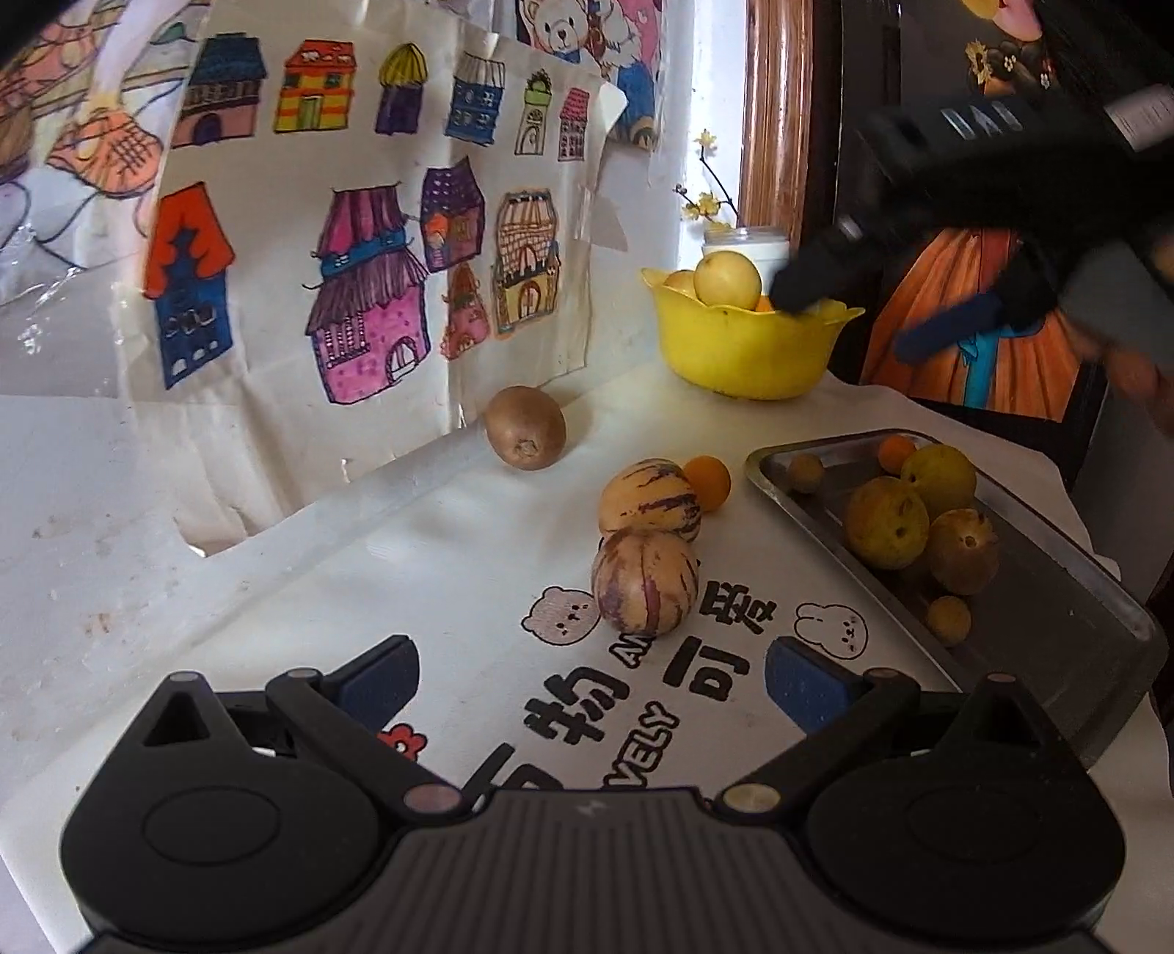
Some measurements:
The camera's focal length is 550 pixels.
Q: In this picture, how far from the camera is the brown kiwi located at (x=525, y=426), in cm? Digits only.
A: 33.5
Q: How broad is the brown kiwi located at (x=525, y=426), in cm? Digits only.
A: 5.2
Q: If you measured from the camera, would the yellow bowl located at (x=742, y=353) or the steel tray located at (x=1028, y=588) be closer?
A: steel tray
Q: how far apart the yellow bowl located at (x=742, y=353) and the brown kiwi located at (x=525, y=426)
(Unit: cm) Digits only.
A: 21.5
